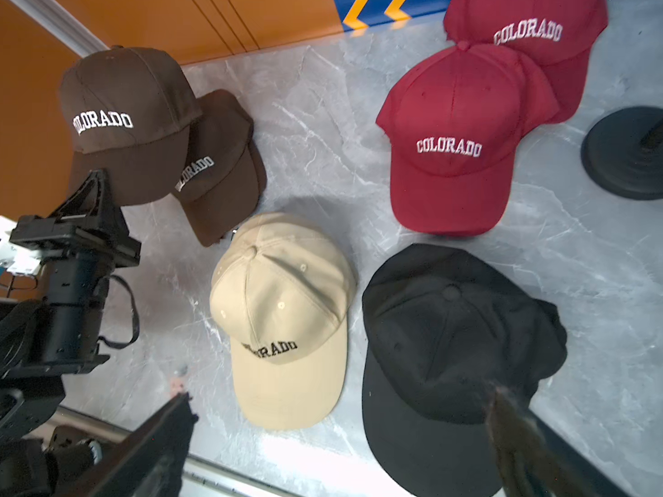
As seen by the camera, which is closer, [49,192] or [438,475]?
[438,475]

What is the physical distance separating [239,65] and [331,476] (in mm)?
731

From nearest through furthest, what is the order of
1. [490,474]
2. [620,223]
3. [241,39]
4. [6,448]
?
[490,474] → [620,223] → [6,448] → [241,39]

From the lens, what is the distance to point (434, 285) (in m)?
0.302

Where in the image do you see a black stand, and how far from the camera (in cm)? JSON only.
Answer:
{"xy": [641, 153], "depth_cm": 34.1}

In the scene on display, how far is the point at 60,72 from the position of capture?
70.2 cm

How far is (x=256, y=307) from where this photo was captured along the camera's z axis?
35.6cm

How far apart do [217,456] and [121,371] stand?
24.0cm

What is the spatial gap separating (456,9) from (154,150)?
48.9 centimetres

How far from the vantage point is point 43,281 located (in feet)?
1.030

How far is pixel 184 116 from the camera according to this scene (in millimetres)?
427

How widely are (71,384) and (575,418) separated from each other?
780 mm

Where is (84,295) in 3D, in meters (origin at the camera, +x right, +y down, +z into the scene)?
(-0.247, 0.044, 0.315)

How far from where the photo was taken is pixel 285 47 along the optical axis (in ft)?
2.090

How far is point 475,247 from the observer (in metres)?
0.398

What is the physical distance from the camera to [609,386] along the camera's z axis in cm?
31.5

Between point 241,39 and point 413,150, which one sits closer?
point 413,150

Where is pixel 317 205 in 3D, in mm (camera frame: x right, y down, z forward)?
(-23, -68, 502)
